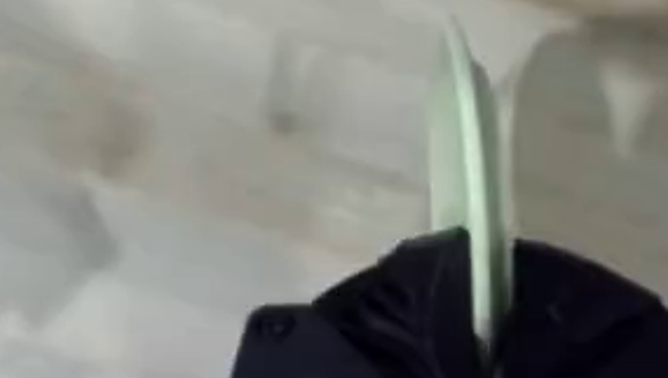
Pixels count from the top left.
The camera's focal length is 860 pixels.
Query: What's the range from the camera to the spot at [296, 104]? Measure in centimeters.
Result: 41.3 centimetres.
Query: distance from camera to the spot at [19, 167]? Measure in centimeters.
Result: 45.1 centimetres.
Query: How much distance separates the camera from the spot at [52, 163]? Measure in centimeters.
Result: 44.6 centimetres.
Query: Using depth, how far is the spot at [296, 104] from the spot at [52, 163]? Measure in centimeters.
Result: 12.5 centimetres.
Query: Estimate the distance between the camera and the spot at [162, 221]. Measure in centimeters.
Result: 43.6 centimetres.
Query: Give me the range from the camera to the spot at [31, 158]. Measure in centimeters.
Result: 44.9 centimetres.
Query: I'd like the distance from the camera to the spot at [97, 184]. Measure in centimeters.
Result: 44.2 centimetres.
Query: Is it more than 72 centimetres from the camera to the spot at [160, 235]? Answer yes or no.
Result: No.
